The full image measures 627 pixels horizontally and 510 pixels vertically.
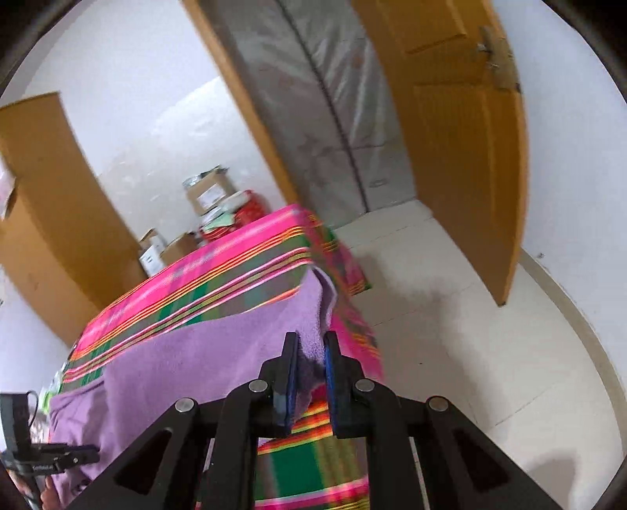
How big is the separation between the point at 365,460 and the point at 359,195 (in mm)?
1627

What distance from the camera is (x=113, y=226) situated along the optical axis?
1.047 meters

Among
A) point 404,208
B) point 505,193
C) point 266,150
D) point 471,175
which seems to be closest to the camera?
point 505,193

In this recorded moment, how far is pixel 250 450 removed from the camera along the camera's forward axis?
0.051 m

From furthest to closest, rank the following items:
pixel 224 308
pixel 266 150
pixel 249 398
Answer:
pixel 266 150 → pixel 224 308 → pixel 249 398

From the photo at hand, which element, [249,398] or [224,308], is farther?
[224,308]

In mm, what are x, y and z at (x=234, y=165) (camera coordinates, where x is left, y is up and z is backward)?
(389, 557, -1081)

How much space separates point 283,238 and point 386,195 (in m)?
1.449

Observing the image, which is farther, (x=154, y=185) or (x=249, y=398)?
(x=154, y=185)

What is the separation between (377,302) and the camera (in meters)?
1.108

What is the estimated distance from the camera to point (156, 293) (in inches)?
16.30

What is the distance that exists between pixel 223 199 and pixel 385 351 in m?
0.991

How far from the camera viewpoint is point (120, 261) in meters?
1.056

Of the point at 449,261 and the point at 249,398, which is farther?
the point at 449,261

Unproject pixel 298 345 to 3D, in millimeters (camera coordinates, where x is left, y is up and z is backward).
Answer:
(6, -34, -116)

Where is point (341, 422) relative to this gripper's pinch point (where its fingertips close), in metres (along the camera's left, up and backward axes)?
(-0.008, -0.009, 0.065)

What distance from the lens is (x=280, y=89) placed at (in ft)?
3.506

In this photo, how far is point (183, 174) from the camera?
1.063 m

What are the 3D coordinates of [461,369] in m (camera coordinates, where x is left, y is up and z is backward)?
(-0.550, -0.343, -0.712)

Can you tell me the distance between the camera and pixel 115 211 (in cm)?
108.2

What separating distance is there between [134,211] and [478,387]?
1.897 m

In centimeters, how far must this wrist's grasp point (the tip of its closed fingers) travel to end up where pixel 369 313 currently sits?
100.0

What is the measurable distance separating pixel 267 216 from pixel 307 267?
21.6 centimetres

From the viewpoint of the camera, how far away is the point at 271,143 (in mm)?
1049

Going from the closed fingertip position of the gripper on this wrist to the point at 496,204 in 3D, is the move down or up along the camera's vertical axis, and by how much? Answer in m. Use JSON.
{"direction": "up", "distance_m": 0.287}

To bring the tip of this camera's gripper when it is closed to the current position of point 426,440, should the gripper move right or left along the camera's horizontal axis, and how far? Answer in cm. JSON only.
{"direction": "right", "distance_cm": 3.5}

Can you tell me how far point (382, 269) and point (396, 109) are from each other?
1017 millimetres
